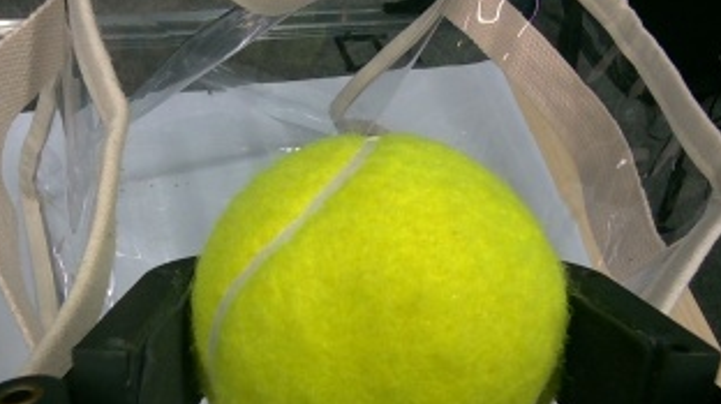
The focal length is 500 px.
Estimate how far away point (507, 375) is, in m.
0.07
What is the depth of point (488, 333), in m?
0.07
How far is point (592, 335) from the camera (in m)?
0.08
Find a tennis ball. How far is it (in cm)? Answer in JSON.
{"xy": [382, 319], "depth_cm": 6.8}
